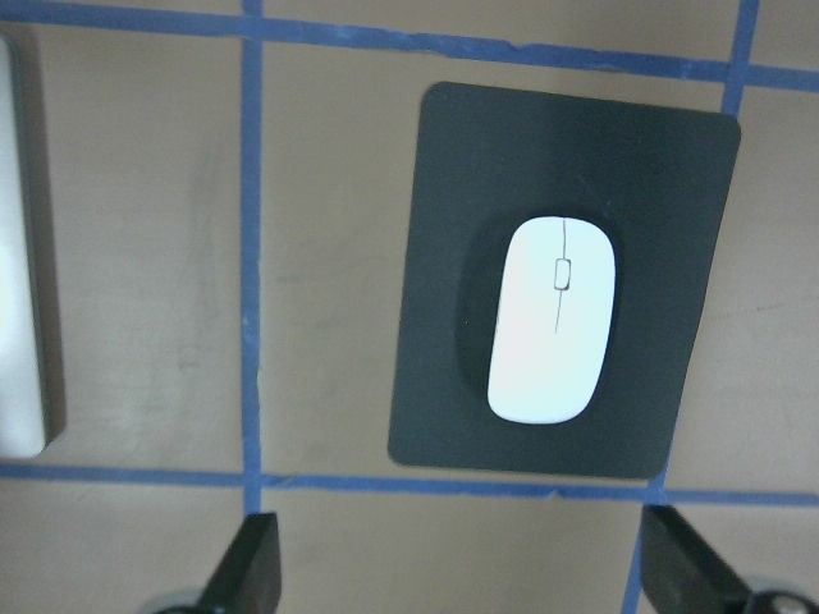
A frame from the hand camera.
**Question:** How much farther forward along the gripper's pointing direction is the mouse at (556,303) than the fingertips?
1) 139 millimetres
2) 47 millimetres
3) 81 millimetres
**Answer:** 1

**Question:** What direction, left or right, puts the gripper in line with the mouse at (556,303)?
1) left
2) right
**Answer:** 2

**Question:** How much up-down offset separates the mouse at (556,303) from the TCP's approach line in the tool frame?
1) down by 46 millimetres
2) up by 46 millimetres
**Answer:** 2

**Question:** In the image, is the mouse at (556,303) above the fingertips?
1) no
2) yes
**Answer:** 2

